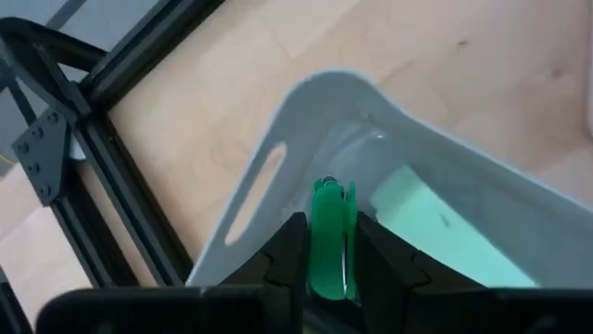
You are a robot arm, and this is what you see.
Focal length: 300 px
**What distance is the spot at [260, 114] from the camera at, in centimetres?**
20.9 cm

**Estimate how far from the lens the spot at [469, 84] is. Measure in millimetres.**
172 mm

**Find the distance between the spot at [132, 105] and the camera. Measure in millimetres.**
238 mm

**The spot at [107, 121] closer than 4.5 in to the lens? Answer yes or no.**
no

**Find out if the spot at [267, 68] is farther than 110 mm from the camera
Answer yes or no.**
yes

